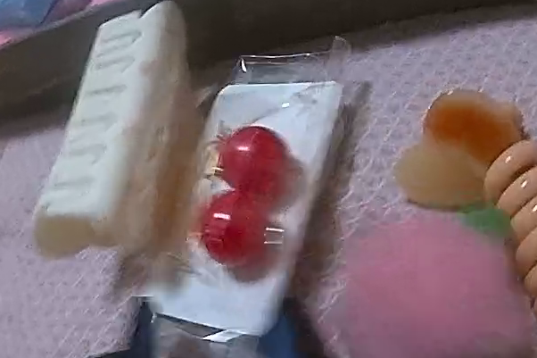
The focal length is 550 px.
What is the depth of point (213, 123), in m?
0.159
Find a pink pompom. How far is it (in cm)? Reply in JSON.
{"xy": [433, 313], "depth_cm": 9.1}
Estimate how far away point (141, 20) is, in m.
0.153
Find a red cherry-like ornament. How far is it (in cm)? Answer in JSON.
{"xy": [254, 161], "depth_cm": 12.5}
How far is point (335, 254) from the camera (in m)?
0.129
